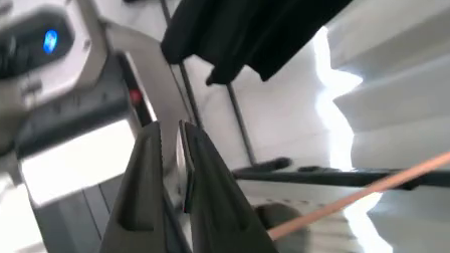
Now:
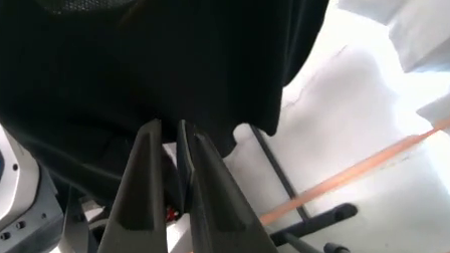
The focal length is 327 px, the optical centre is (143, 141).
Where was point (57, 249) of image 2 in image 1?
[129, 121]
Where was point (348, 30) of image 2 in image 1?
hidden
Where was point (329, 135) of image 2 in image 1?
[276, 106]
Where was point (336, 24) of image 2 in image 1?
hidden
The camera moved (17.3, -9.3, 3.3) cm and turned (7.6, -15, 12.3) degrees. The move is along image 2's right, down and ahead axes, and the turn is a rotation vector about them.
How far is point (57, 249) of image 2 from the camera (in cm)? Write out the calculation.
Match in image 1: (129, 121)
Lens distortion: small
Without the rotation = (129, 121) rotated by (-7.6, 15, -12.3) degrees = (216, 159)
Disparity in x = 216 - 57 = 159 px
Pixels from centre = 216 - 143 = 73 px
Depth = (focal length * move right - pixels from centre * move ahead) / disparity = (327 * 17.3 - 73 * 3.3) / 159 = (5657.1 - 240.9) / 159 = 5416.2 / 159 = 34.1 cm
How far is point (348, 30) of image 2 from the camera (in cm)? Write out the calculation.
Match in image 1: hidden, so can't triangulate
Depth ≈ 100.4 cm
